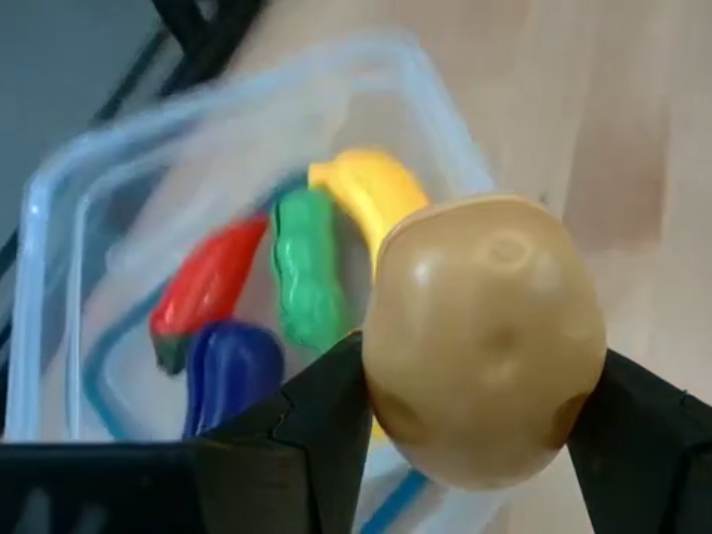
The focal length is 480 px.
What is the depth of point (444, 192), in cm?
26.0
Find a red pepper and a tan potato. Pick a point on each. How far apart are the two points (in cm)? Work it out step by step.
Red pepper: pixel (203, 289), depth ~ 20.7 cm
Tan potato: pixel (484, 324), depth ~ 7.4 cm
Gap in the image plane ~ 10.4 cm
Depth gap = 20.7 - 7.4 = 13.3 cm
Straight-line distance = sqrt(gap in the image plane**2 + depth gap**2) = sqrt(10.4**2 + 13.3**2) = 16.9 cm
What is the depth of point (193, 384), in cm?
18.3
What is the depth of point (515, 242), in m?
0.074
